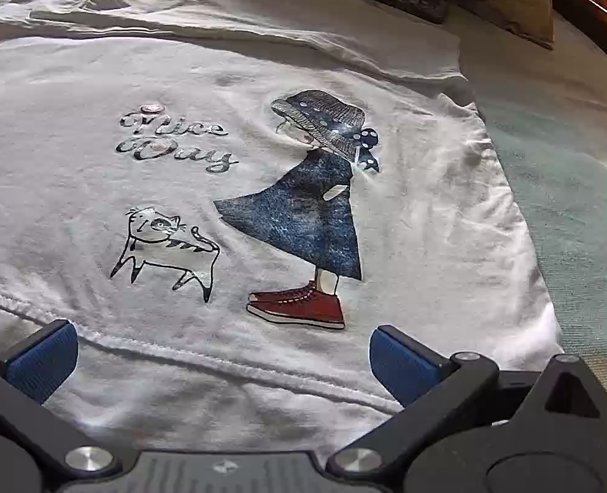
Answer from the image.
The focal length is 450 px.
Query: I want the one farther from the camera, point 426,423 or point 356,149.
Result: point 356,149
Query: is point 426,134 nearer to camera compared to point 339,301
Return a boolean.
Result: false
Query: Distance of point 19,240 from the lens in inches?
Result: 7.1 inches
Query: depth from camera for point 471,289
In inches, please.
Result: 8.3 inches
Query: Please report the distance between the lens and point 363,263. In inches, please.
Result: 8.3 inches
